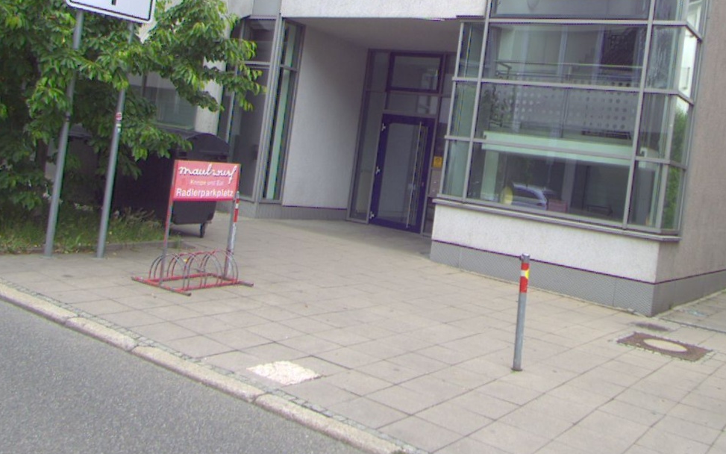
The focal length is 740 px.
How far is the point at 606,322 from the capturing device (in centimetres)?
865

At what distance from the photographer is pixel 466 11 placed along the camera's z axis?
1098 centimetres

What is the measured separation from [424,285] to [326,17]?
5.53 metres

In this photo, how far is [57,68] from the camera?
7.57m

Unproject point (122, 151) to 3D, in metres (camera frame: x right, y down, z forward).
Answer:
(-2.99, -0.93, 9.52)

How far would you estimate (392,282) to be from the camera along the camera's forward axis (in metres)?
9.28

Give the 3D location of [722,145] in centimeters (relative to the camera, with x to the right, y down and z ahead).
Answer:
(589, -127, 1153)

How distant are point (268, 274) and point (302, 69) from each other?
6141 millimetres

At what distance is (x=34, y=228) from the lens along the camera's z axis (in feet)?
29.0

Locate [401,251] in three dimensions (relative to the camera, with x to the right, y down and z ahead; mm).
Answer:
(643, 373, 11991)

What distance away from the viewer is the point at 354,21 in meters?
12.6

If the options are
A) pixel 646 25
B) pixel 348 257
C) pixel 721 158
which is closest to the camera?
pixel 646 25

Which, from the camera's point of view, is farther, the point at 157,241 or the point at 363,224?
the point at 363,224

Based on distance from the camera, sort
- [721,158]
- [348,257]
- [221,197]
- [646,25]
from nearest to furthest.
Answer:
[221,197]
[646,25]
[348,257]
[721,158]

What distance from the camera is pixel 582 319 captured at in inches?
338

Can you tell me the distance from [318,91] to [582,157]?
5955 mm

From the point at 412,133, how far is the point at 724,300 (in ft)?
26.2

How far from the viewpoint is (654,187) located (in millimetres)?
11244

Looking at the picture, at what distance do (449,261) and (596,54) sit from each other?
6.06 m

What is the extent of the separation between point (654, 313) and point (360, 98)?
26.5 ft

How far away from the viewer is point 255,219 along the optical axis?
13673mm

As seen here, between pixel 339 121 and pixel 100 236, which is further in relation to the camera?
pixel 339 121

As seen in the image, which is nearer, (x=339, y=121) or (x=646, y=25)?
(x=646, y=25)
